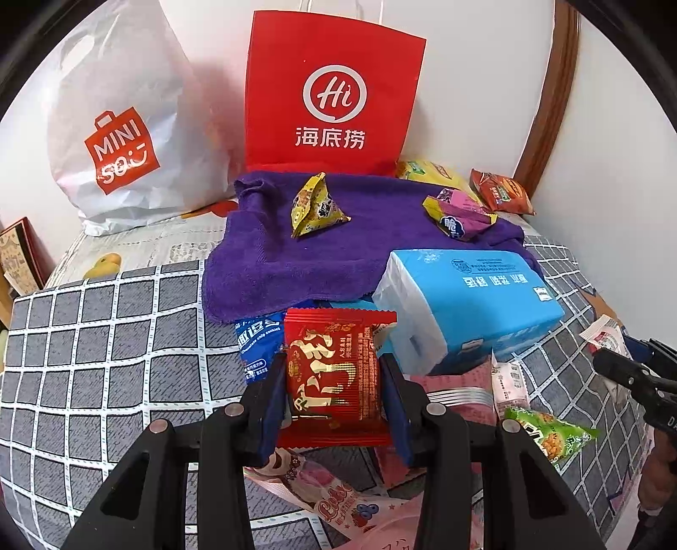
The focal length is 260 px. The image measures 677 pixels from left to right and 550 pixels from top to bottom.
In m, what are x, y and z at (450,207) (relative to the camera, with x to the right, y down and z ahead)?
(0.146, -0.108, 0.288)

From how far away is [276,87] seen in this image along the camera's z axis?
0.235 metres

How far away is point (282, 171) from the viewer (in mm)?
320

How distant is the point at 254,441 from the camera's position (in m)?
0.064

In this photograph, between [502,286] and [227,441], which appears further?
[502,286]

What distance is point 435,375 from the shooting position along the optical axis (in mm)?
146

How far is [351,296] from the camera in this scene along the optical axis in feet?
0.676

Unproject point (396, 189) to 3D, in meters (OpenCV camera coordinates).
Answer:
(0.096, -0.159, 0.365)

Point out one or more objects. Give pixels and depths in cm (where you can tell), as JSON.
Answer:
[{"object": "red snack packet", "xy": [334, 372], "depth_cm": 9.9}, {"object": "checked bedspread", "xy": [105, 338]}]

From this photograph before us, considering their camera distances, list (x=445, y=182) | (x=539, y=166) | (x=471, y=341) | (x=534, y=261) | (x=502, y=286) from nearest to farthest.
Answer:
(x=471, y=341)
(x=502, y=286)
(x=534, y=261)
(x=445, y=182)
(x=539, y=166)

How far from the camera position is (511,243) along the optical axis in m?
0.290

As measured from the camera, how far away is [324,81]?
242mm

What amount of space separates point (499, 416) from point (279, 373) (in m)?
0.128

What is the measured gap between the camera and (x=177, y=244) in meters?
0.242

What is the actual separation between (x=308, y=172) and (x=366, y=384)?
12.35 inches

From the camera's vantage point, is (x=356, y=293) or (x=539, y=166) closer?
(x=356, y=293)

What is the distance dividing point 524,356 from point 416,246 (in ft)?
0.561

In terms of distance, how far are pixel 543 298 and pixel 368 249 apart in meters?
0.181
